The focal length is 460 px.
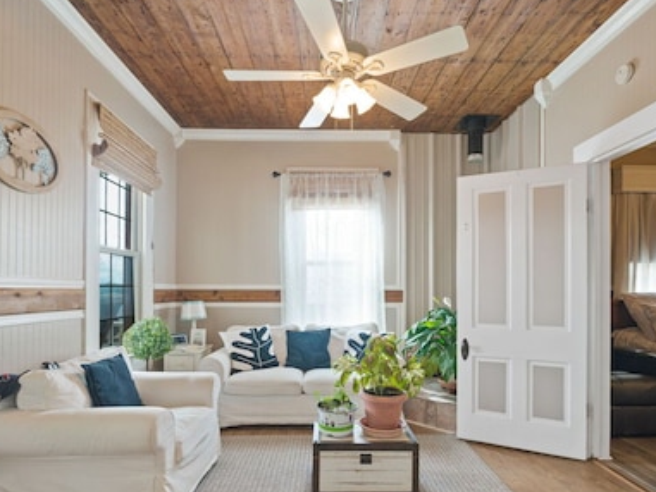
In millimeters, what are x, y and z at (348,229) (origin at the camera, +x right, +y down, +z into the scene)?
(227, -151, 4896)

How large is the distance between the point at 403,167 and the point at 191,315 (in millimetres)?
2682

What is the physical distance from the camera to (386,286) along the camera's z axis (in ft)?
16.0

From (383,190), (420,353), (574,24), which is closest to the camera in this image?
(574,24)

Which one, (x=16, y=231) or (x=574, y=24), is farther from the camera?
(x=574, y=24)

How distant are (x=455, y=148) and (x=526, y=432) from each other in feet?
9.99

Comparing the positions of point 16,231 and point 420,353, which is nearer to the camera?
point 16,231

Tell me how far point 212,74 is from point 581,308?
3.21 m

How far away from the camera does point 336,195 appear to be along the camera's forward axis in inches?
193

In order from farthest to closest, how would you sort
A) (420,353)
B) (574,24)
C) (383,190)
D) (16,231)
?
(383,190)
(420,353)
(574,24)
(16,231)

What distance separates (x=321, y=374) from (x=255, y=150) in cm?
252

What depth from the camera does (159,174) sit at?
4324 millimetres

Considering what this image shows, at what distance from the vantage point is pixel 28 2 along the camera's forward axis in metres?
2.55

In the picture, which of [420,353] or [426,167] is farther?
[426,167]

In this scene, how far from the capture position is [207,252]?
493cm

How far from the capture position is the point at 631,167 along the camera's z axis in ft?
16.6

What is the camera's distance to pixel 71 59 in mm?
2973

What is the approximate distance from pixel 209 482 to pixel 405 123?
146 inches

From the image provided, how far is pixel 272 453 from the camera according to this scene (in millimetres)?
3112

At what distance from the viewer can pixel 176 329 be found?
15.6 ft

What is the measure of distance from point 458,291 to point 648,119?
1.60 metres

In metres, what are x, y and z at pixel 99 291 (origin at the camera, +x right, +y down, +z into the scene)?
(-1.63, 0.34, 3.25)

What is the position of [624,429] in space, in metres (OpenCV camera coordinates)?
(2.35, 1.46, 3.45)
